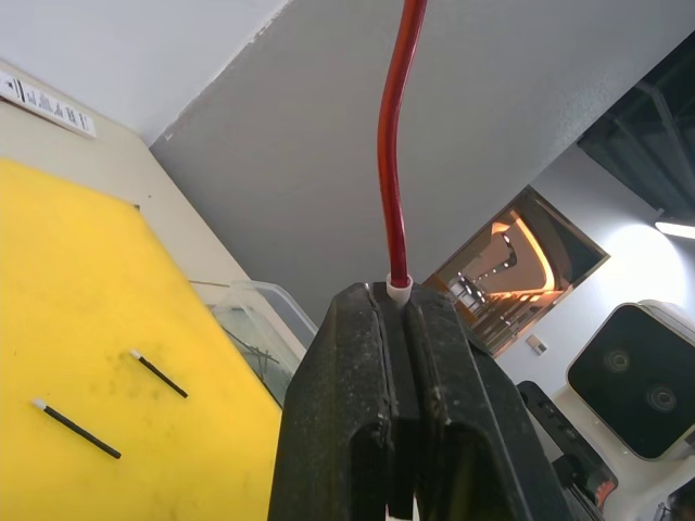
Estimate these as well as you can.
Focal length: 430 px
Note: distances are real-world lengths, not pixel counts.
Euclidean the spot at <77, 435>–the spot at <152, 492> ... 4.9 centimeters
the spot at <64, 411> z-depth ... 22.4 centimeters
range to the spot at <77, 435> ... 22.1 centimeters
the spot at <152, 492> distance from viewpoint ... 23.0 centimeters
